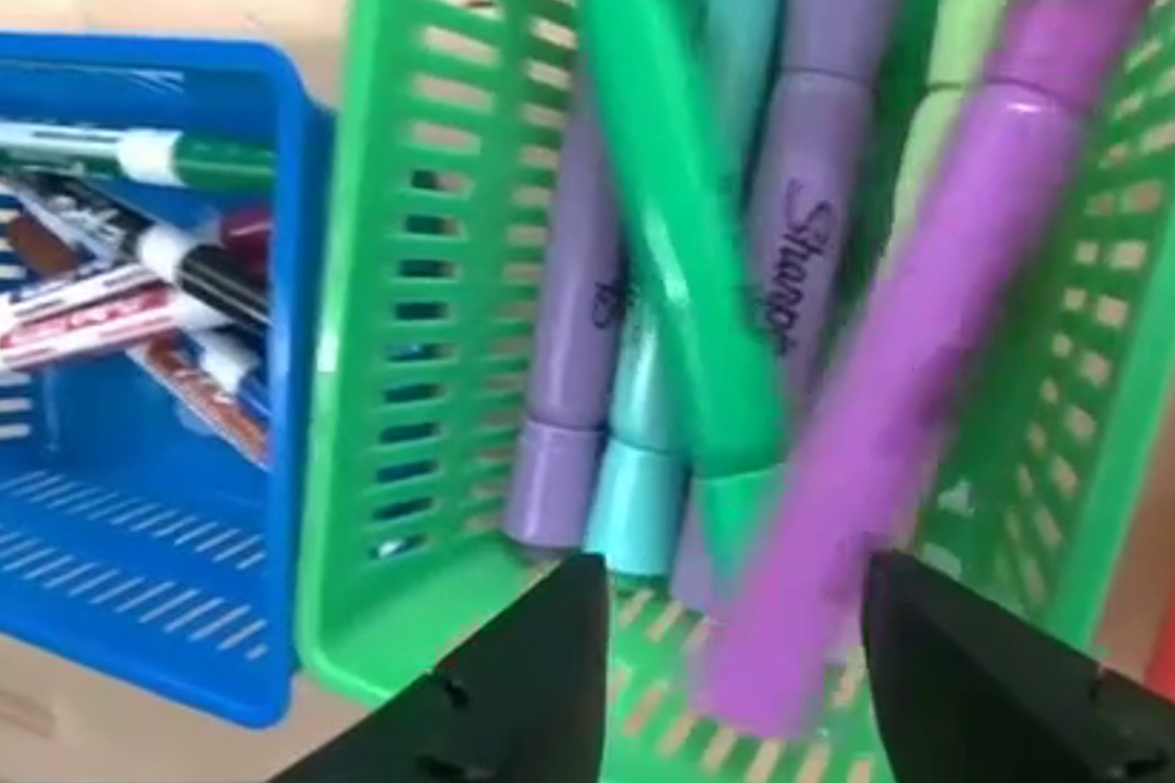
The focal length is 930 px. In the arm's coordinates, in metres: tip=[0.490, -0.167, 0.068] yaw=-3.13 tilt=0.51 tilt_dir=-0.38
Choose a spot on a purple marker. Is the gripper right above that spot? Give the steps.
Purple marker: pixel (899, 401)
Spot straight below the gripper: (805, 538)
Offset right in the picture ≈ 0.011 m
Offset up in the picture ≈ 0.019 m
Picture right, in the arm's axes = (cos(yaw), sin(yaw)) = (cos(-3.13), sin(-3.13)) = (-1.000, -0.012)
Picture up, in the arm's axes = (-sin(yaw), cos(yaw)) = (0.012, -1.000)
Move = offset right * picture right + offset up * picture up = 0.011 * (-1.000, -0.012) + 0.019 * (0.012, -1.000) = (-0.011, -0.019) m
New position = tip + move = (0.490, -0.167) + (-0.011, -0.019) = (0.479, -0.186) m
Length of the move = sqrt((-0.011)^2 + (-0.019)^2) = 0.022 m
Lined up (within 0.02 m)? 0.022 >= 0.02, so no
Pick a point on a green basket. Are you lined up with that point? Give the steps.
Green basket: pixel (444, 344)
Spot straight below the gripper: (805, 538)
Offset right in the picture ≈ -0.067 m
Offset up in the picture ≈ 0.024 m
Picture right, in the arm's axes = (cos(yaw), sin(yaw)) = (cos(-3.13), sin(-3.13)) = (-1.000, -0.012)
Picture up, in the arm's axes = (-sin(yaw), cos(yaw)) = (0.012, -1.000)
Move = offset right * picture right + offset up * picture up = -0.067 * (-1.000, -0.012) + 0.024 * (0.012, -1.000) = (0.067, -0.023) m
New position = tip + move = (0.490, -0.167) + (0.067, -0.023) = (0.557, -0.190) m
Length of the move = sqrt(0.067^2 + (-0.023)^2) = 0.071 m
Lined up (within 0.02 m)? 0.071 >= 0.02, so no
